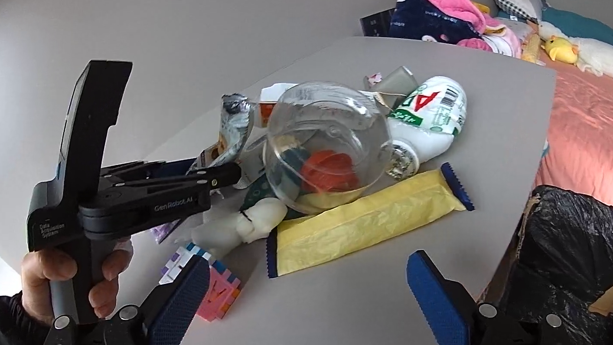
Q: Does the yellow wrapper measure wider than 0.02 m across?
A: yes
Q: What's the depth of the yellow wrapper in this frame?
A: The camera is 0.184 m from the yellow wrapper.
